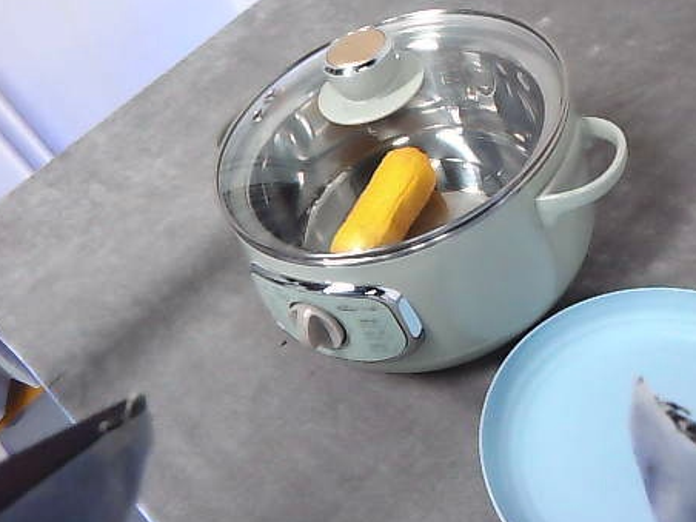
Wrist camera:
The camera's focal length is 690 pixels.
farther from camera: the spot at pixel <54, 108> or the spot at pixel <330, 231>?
the spot at pixel <54, 108>
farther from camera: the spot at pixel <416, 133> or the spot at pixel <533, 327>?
the spot at pixel <416, 133>
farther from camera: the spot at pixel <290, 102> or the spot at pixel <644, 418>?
the spot at pixel <290, 102>
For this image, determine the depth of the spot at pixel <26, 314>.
approximately 27 inches
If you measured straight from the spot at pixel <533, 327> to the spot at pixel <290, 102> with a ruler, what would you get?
approximately 10 inches
